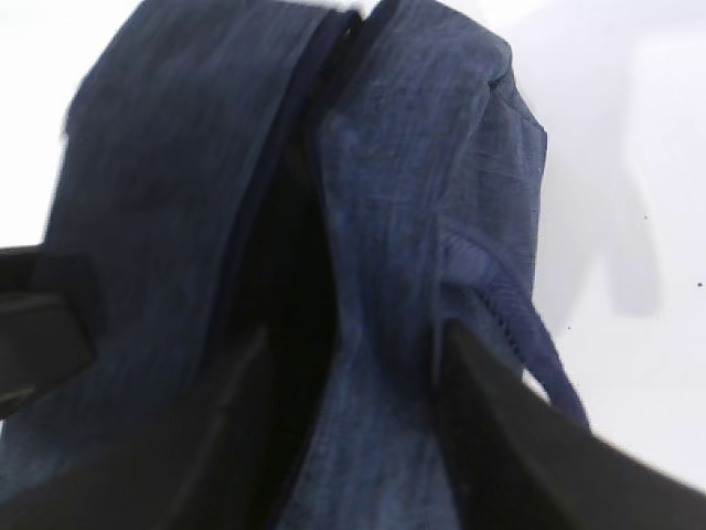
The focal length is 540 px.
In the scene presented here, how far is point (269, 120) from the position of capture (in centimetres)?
11.4

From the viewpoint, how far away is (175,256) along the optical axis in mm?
114

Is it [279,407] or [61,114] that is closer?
[279,407]

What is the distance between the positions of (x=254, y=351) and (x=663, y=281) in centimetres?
24.5

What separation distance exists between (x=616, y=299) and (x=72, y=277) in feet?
0.836

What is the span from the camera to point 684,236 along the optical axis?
272 millimetres

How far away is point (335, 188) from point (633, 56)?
24.4cm

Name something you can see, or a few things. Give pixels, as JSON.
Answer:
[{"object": "loop strap", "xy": [539, 354]}]

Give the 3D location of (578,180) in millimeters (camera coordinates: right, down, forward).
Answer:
(120, -34, 292)

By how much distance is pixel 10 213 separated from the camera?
1.486 feet

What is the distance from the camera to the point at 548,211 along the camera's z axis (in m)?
0.296

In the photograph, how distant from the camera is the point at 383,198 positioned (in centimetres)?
11.4

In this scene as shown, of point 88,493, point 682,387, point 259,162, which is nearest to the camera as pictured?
point 88,493

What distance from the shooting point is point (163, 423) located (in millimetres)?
79

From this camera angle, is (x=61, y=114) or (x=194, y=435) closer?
(x=194, y=435)

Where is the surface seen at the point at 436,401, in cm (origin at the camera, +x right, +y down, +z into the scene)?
(1.7, 3.3, 11.4)

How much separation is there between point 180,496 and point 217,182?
68mm

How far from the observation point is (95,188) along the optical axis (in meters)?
0.119
